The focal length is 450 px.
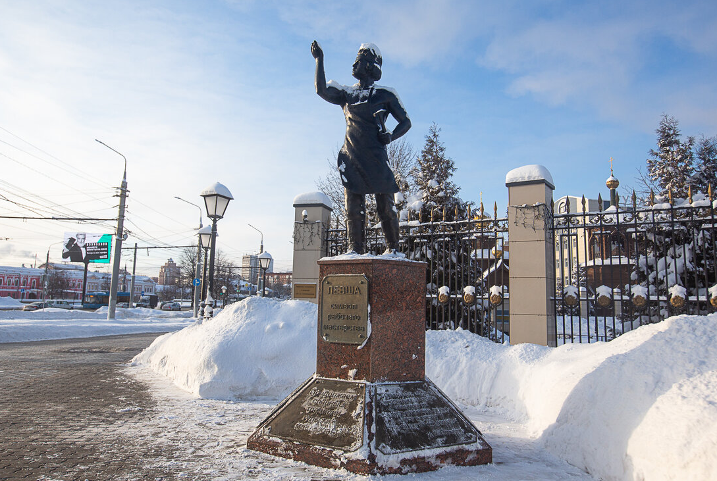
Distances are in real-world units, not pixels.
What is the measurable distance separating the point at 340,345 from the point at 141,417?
2.67 meters

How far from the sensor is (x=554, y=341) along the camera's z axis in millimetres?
7497

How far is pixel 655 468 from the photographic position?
290 cm

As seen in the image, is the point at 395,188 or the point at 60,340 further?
the point at 60,340

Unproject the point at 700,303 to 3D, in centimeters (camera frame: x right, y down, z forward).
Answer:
(693, 128, 896)

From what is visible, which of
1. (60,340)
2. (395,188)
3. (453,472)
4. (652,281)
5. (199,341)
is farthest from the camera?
(60,340)

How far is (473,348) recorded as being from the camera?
23.2 feet

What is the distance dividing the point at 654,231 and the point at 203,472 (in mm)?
6976

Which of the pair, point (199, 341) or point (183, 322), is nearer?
point (199, 341)

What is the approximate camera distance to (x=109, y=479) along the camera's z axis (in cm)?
318

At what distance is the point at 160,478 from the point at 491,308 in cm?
691

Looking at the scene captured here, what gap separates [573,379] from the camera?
4643mm

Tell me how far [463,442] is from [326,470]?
3.81ft

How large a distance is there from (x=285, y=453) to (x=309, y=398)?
0.48m

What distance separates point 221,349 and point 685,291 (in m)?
7.22

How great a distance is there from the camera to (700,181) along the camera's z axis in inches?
794

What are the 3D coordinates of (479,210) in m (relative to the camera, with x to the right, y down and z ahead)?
(2.27, -0.57, 8.39)

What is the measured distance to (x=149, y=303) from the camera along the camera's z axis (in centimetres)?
6124

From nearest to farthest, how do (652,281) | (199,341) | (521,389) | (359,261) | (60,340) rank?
(359,261)
(521,389)
(199,341)
(652,281)
(60,340)

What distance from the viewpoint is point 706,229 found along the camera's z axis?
6911 mm

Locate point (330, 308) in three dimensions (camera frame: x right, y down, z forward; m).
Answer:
(-0.26, 0.64, 4.26)

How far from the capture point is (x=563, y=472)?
11.6 feet

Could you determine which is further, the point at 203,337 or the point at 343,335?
the point at 203,337
